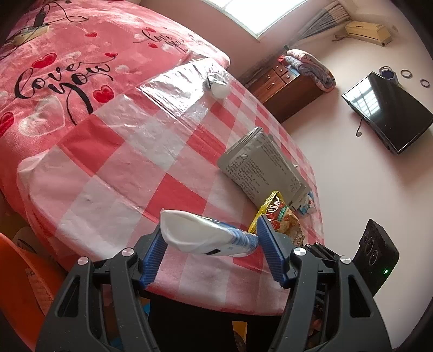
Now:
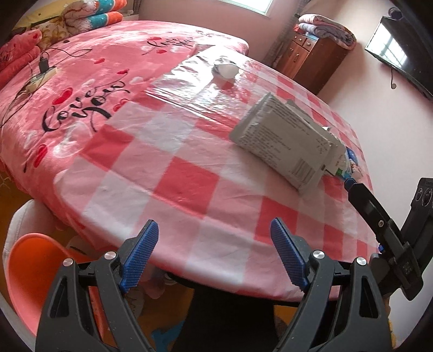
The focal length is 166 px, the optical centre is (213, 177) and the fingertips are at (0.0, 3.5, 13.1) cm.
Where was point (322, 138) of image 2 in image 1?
[296, 178]
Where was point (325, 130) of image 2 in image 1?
[295, 169]
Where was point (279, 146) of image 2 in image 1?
[260, 181]
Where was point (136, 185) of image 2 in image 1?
[125, 200]
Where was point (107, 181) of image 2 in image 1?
[90, 188]
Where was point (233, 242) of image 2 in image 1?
[217, 265]
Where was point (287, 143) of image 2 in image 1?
[267, 178]
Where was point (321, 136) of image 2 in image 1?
[295, 177]
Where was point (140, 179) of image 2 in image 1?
[130, 192]
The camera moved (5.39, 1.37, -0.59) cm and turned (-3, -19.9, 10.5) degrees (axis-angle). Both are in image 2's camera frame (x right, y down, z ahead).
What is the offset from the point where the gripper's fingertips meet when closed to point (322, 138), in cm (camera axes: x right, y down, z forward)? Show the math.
In image 1: (296, 178)
Lens distortion: too large to triangulate
Depth ≈ 19.1 cm
Right of the camera ≈ 15.3 cm
Down from the camera ≈ -5.5 cm
Offset = (right, down, depth) - fingertips = (15.3, -5.5, 19.1) - (0.0, 3.5, 13.1) = (15.3, -9.0, 6.0) cm
Between the fingers? no
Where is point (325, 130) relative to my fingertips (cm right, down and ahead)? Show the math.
In image 1: (295, 169)
Lens distortion: too large to triangulate
Depth ≈ 20.8 cm
Right of the camera ≈ 17.4 cm
Down from the camera ≈ -7.2 cm
Offset = (right, down, depth) - fingertips = (17.4, -7.2, 20.8) - (0.0, 3.5, 13.1) = (17.4, -10.7, 7.7) cm
Between the fingers? no
